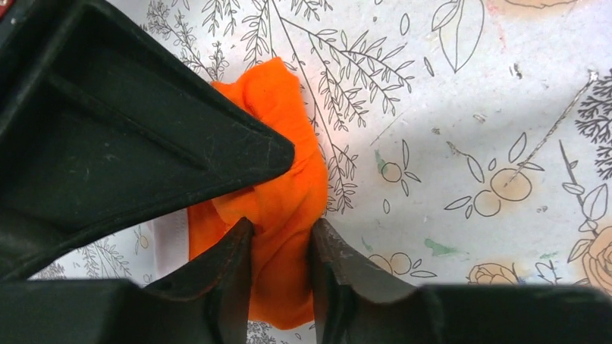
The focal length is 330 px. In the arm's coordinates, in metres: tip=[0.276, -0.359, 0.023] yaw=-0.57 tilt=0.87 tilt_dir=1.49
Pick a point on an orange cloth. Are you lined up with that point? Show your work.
Orange cloth: pixel (282, 204)
Spot straight below the gripper: (287, 226)
Gap right in the picture ≈ 0.007 m
Gap up in the picture ≈ 0.014 m
Picture right, in the arm's axes = (cos(yaw), sin(yaw)) = (cos(-0.57), sin(-0.57)) = (0.842, -0.540)
Picture up, in the arm's axes = (-sin(yaw), cos(yaw)) = (0.540, 0.842)
Move = gap right × picture right + gap up × picture up = 0.007 × (0.842, -0.540) + 0.014 × (0.540, 0.842) = (0.013, 0.008) m
Target = tip + move = (0.276, -0.359) + (0.013, 0.008) = (0.289, -0.351) m
Distance to move = √(0.013² + 0.008²) = 0.015 m
Lined up (within 0.02 m)? 0.015 < 0.02, so yes
